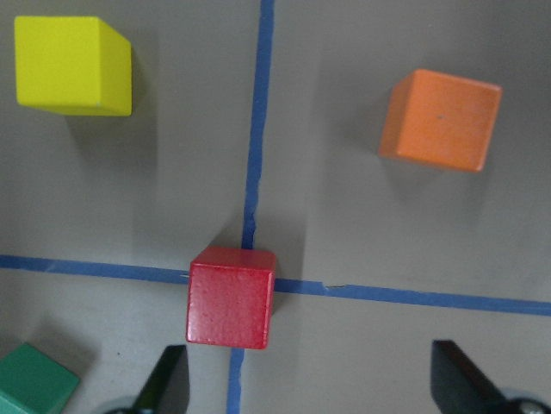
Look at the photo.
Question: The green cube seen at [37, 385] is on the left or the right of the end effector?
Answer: Left

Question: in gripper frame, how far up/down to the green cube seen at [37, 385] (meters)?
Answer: Down by 0.072 m

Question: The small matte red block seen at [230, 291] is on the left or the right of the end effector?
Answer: Left

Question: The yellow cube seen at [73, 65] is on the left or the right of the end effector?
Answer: Left

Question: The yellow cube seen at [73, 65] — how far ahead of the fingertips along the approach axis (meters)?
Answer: 0.077 m

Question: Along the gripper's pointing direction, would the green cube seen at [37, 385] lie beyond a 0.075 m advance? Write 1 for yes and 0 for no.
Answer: 1

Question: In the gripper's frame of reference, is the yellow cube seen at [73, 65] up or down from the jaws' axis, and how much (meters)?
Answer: Up by 0.129 m

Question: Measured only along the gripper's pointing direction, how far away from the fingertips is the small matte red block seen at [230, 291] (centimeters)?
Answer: 7.4 cm

